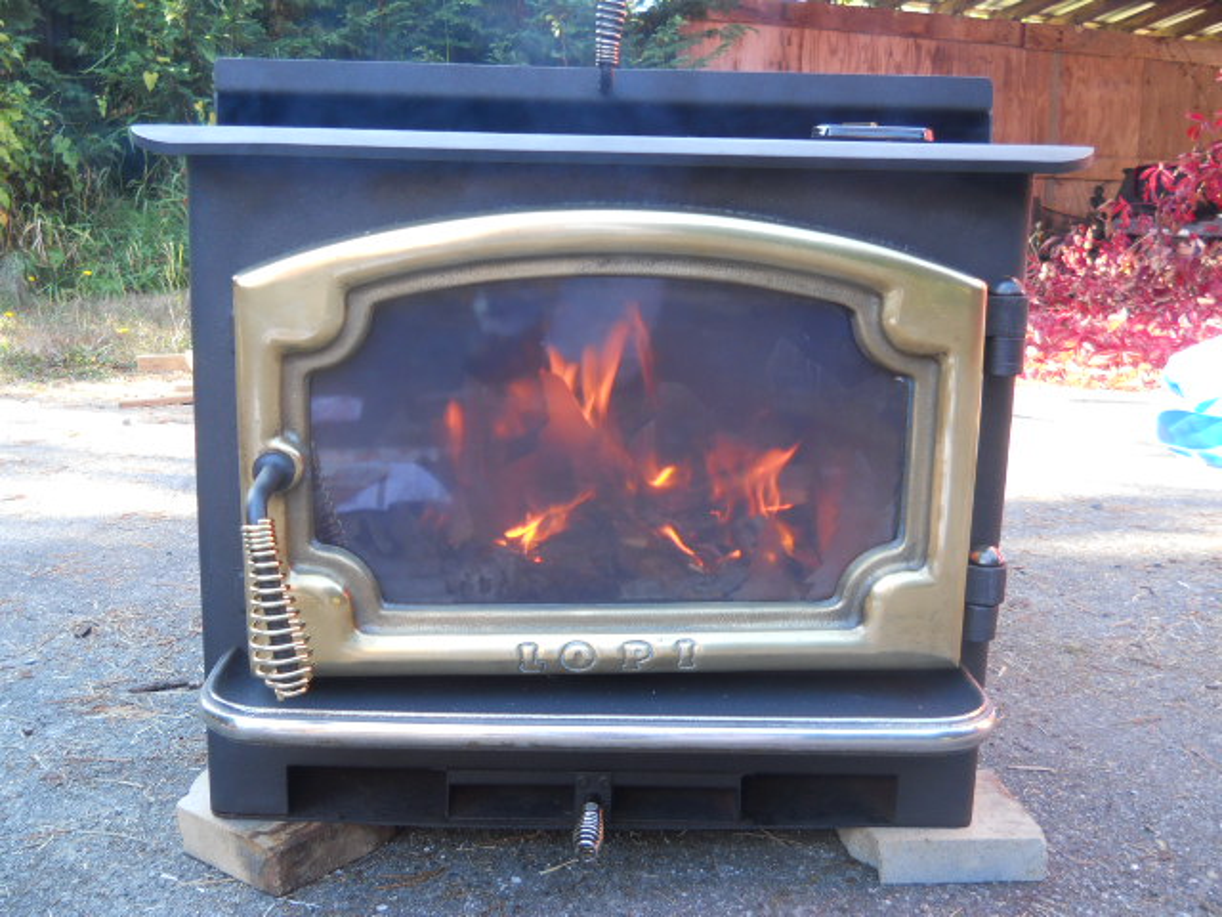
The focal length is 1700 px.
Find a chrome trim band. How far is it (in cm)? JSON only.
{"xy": [590, 728], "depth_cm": 119.9}
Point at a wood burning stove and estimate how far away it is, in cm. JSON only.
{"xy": [602, 444], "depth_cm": 127.7}
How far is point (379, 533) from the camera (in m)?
1.268
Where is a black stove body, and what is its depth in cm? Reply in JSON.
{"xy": [594, 161], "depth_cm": 119.4}
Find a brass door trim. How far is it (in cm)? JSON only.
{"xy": [625, 635], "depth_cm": 125.0}
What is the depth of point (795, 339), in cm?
125.9
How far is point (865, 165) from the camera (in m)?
1.202
